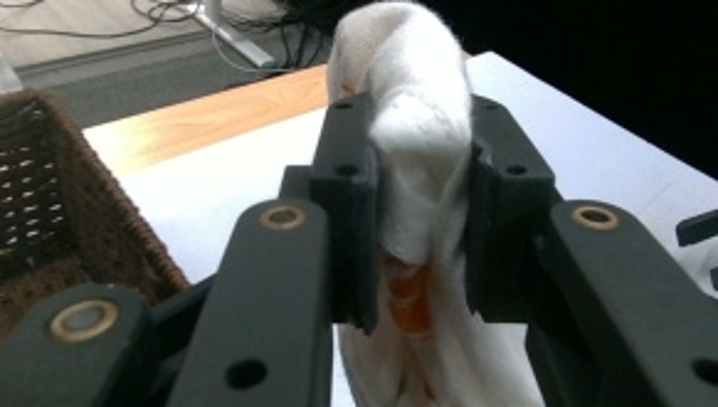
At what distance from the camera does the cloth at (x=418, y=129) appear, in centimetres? Its depth is about 9.1 centimetres.
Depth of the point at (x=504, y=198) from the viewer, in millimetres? Approximately 83 millimetres.
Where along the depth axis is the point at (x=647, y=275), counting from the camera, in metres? Approximately 0.064 metres.
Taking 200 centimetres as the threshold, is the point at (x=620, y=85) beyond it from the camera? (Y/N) N
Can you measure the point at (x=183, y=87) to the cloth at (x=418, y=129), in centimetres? Straight line: 170.4 centimetres.
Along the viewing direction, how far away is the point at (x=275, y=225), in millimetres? Close to 75 millimetres.
